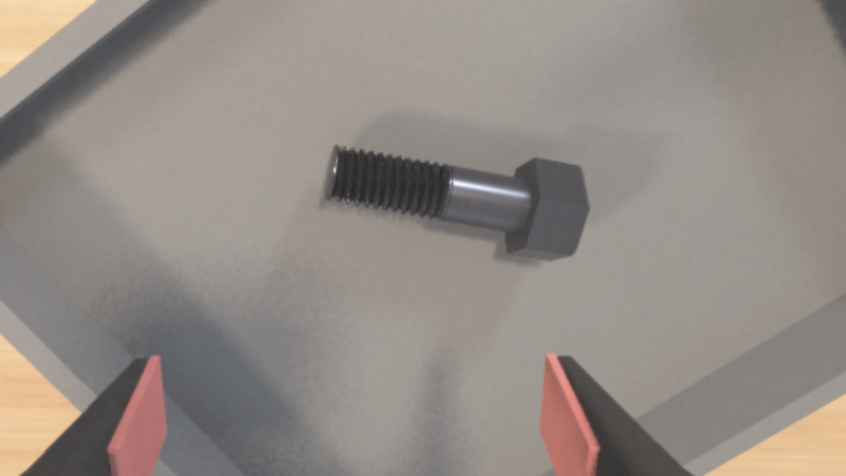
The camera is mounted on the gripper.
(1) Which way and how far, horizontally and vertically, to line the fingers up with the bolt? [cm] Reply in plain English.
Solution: 3 cm to the right and 2 cm up.
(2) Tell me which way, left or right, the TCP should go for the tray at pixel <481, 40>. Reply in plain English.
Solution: Right, I think.
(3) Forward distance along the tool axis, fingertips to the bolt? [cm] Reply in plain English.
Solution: 7 cm in the pointing direction.
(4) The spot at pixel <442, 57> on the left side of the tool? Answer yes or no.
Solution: No.
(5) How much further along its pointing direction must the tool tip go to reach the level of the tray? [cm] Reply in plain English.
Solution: 9 cm along the approach axis.
